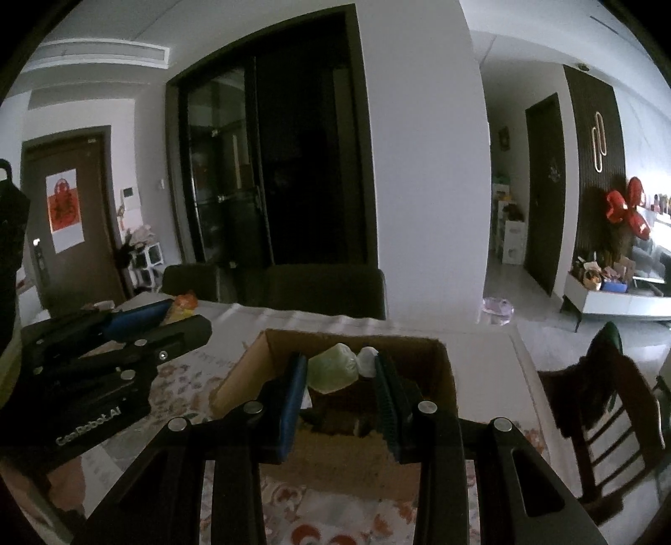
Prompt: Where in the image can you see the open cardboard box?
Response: <248, 369>

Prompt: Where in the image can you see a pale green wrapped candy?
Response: <334, 368>

